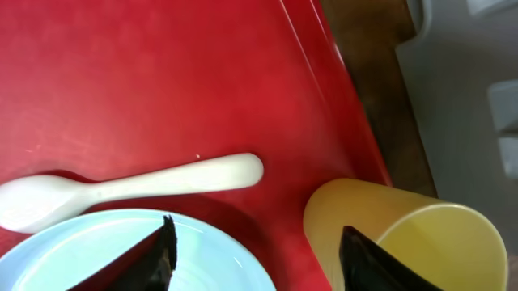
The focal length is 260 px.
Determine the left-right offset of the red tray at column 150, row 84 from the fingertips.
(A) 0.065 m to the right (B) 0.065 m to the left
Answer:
B
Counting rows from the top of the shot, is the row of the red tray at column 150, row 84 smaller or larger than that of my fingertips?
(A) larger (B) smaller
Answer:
B
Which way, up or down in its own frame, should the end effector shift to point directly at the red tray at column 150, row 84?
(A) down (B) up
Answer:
B
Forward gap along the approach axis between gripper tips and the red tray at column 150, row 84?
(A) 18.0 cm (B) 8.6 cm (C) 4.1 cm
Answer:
B
